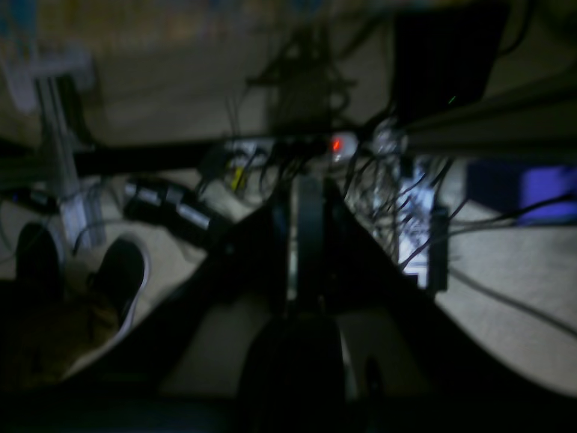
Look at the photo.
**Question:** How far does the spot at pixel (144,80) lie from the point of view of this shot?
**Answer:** Somewhere near 56.8 cm.

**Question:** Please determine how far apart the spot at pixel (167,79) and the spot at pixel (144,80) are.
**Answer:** I get 4.3 cm.

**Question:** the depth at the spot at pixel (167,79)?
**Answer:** It's about 56.1 cm away.

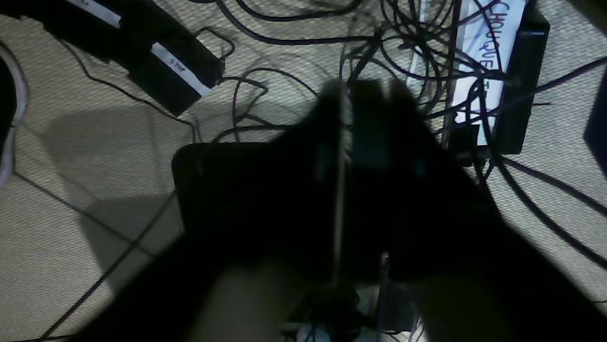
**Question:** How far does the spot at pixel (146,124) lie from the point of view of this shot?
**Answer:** Somewhere near 80.7 cm.

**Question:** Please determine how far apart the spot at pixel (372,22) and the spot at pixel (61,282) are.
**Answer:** I get 82.9 cm.

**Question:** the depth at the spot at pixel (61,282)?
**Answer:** It's about 105.7 cm away.

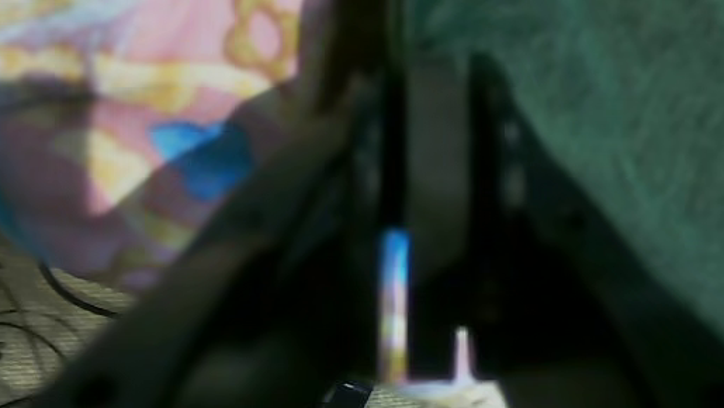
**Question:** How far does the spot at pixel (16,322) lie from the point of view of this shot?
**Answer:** Somewhere near 85.3 cm.

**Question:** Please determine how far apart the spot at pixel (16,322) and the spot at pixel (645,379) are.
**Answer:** I get 88.5 cm.

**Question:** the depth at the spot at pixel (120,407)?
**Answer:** It's about 6.5 cm away.

